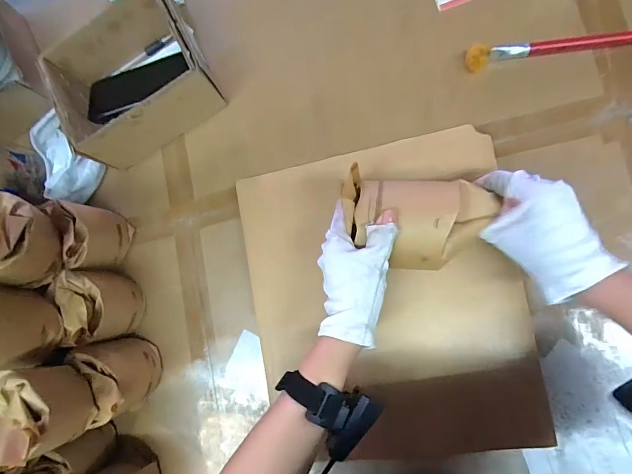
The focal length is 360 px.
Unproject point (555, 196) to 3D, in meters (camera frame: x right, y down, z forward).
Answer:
(0.208, -0.033, 0.337)

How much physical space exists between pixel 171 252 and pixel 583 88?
56.1cm

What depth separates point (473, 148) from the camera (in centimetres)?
44.8

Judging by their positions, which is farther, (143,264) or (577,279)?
(143,264)

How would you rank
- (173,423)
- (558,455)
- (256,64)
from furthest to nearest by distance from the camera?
(256,64), (173,423), (558,455)

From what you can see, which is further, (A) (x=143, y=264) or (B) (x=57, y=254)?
(A) (x=143, y=264)

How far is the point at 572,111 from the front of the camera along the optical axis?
46.2 centimetres

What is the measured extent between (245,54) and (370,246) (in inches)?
14.34

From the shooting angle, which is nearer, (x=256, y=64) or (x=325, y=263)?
(x=325, y=263)

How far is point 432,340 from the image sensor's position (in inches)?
16.89

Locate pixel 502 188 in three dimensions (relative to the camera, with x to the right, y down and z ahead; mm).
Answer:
(174, -44, 360)

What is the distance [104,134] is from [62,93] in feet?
0.337

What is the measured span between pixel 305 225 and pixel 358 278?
14.3 cm

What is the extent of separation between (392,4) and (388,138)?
0.629 feet

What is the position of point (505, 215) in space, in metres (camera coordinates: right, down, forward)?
(0.176, -0.018, 0.356)

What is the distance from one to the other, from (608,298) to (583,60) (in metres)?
0.313

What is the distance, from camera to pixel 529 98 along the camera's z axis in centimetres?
47.0

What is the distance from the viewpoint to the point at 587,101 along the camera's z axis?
460mm

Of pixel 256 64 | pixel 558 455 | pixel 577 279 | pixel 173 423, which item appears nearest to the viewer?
pixel 577 279

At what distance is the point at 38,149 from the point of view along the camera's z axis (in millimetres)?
538

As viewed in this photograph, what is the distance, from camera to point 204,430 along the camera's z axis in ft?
1.518

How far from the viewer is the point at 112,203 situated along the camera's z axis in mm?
551

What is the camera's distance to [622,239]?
1.440ft
